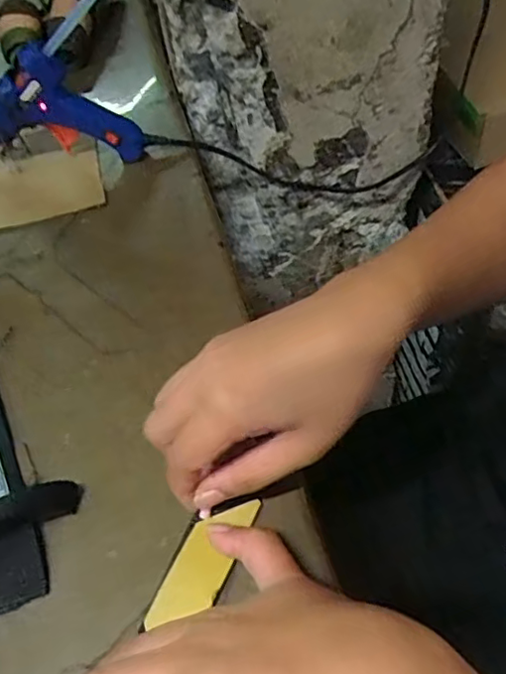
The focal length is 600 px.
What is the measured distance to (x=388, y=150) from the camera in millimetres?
532

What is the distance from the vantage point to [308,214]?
0.576 metres

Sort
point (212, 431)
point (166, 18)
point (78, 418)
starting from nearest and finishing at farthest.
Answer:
1. point (212, 431)
2. point (78, 418)
3. point (166, 18)

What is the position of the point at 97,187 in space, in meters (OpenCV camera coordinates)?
(-0.121, -0.117, 0.471)

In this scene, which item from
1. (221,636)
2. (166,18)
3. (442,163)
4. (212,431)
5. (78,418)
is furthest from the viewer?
(442,163)

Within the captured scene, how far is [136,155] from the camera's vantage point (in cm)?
49.2

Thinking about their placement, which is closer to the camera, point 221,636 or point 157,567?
point 221,636

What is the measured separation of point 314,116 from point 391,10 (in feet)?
0.307

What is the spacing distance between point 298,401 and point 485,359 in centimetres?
28.1

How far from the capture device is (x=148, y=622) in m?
0.274

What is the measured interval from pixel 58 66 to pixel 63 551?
0.335 meters

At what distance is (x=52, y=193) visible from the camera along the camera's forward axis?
48.1 cm

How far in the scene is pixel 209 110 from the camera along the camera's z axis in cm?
54.1

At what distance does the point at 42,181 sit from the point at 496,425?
41.1cm

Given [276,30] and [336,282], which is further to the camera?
[276,30]

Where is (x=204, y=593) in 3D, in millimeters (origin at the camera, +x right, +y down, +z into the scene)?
(-23, 120, 281)

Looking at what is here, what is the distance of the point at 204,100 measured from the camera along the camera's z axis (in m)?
0.540

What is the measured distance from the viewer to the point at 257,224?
0.591 meters

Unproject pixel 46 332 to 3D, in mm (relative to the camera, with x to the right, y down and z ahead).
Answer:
(-135, -3, 395)

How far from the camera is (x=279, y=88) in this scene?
46.5cm

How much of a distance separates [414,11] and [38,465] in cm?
40.5

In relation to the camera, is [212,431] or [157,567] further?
[157,567]

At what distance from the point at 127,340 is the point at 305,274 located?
0.296 meters
